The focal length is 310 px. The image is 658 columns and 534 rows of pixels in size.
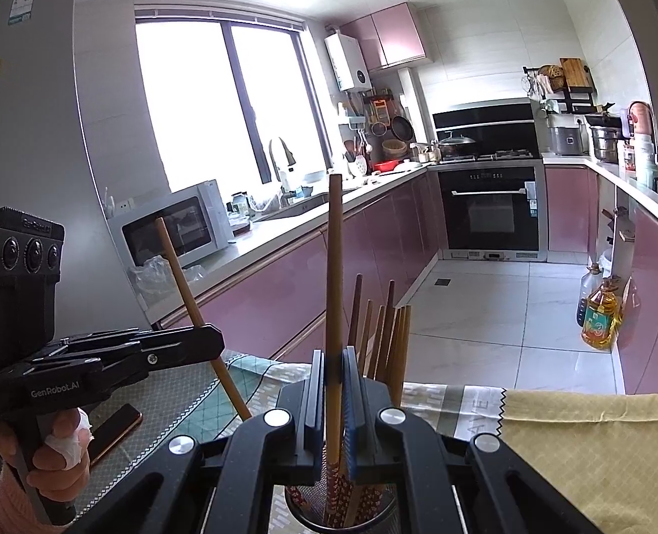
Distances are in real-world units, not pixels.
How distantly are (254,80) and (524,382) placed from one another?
2316 millimetres

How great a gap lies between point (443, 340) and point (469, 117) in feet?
6.043

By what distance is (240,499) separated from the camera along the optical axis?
0.049 m

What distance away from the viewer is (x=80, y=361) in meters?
0.093

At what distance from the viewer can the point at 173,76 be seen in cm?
126.9

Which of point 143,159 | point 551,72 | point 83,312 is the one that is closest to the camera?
point 83,312

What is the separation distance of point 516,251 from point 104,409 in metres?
2.471

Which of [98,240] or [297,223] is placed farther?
[297,223]

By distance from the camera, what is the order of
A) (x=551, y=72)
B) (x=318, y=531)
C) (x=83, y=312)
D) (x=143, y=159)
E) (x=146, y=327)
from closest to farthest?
(x=318, y=531), (x=83, y=312), (x=146, y=327), (x=143, y=159), (x=551, y=72)

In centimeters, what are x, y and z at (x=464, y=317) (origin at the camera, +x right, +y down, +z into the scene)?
(78.4, 28.6, 163.6)

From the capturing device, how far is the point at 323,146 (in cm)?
234.1

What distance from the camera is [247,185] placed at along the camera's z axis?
1745 mm

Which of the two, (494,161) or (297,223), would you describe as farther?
(494,161)

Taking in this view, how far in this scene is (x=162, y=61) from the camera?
119.6 cm

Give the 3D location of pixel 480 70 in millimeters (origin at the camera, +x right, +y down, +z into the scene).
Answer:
(1276, -1691, 1977)

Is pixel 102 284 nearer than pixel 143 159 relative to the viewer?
Yes

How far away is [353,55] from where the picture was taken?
2127 millimetres

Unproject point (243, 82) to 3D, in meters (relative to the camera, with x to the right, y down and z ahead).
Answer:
(-0.547, -1.190, 1.652)

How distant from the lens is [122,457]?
1.058 ft

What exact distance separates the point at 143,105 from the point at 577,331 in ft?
7.893

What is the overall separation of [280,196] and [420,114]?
5.439 ft

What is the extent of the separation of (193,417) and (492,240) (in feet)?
7.503

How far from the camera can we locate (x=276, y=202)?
162.4cm
